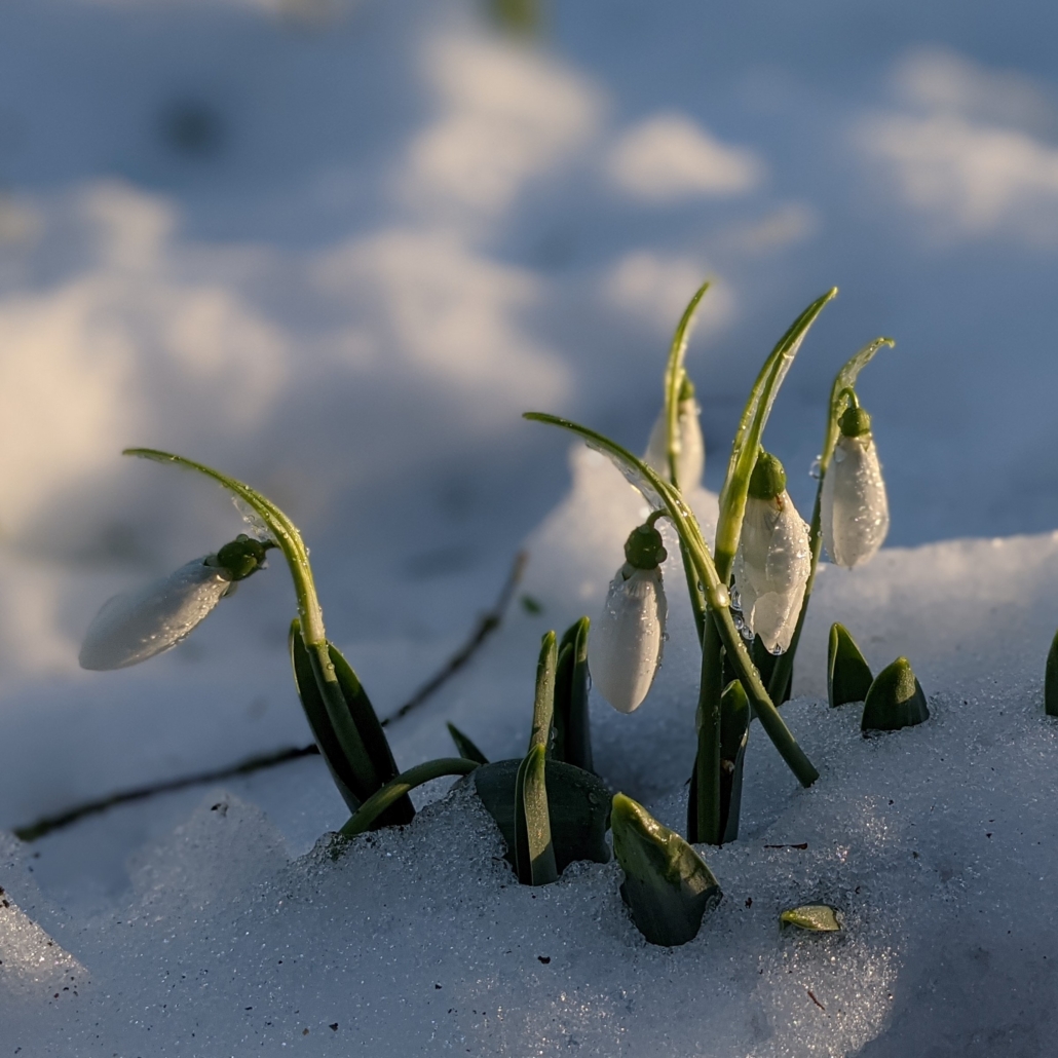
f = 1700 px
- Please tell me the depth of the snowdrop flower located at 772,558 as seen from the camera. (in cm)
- about 19 centimeters
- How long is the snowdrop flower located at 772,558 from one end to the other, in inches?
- about 1 inch
